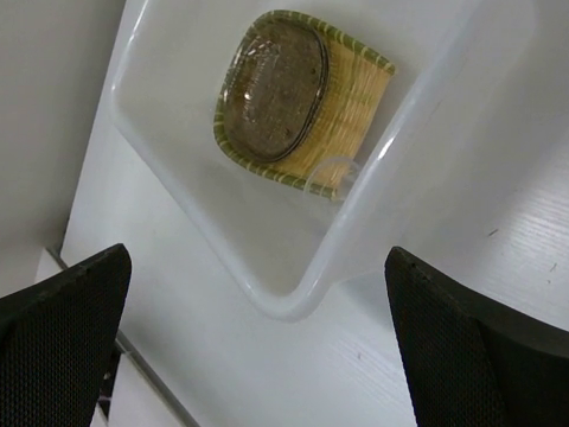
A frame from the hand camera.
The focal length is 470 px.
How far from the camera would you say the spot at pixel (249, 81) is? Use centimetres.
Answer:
52.1
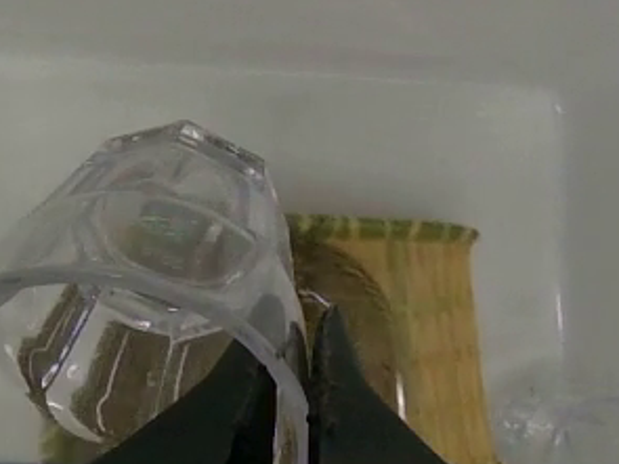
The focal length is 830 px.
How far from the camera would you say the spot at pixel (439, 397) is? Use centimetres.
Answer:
40.0
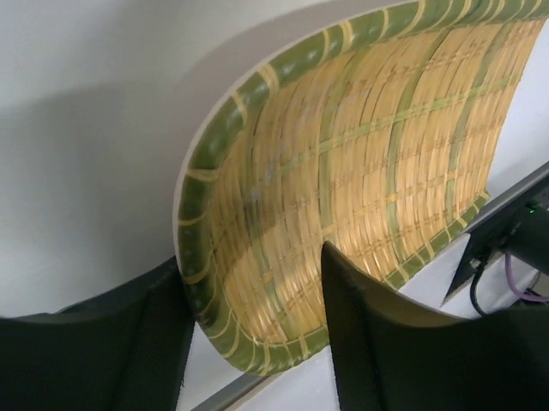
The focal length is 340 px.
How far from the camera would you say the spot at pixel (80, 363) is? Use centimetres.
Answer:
5.7
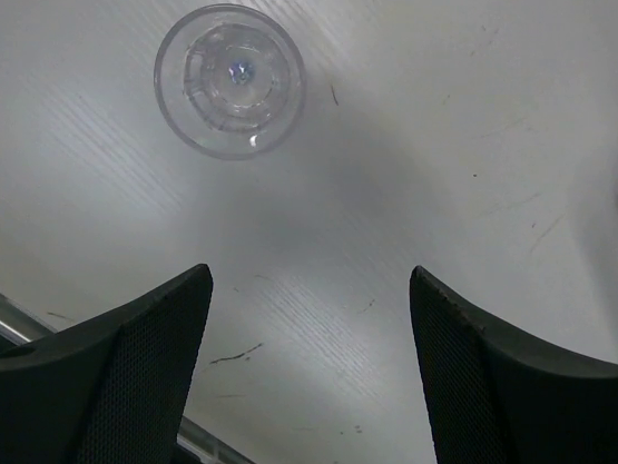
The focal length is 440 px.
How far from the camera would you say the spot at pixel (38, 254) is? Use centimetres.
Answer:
28.5
